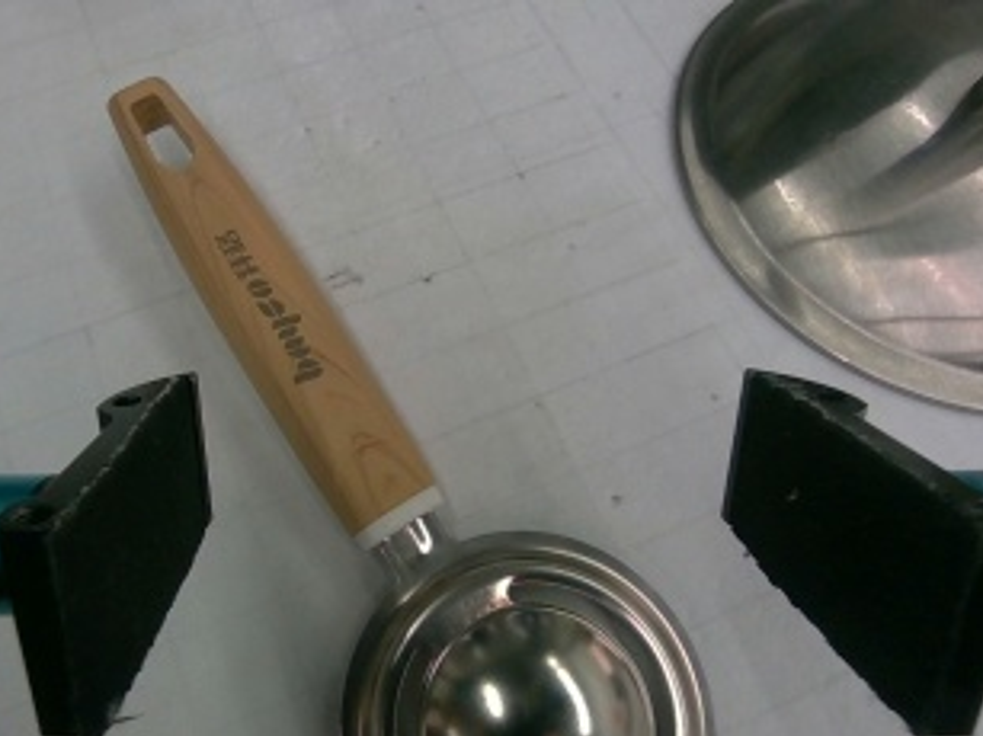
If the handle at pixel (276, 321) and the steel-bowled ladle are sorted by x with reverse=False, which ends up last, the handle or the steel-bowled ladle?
The steel-bowled ladle.
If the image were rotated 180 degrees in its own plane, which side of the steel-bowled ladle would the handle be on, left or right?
Right.
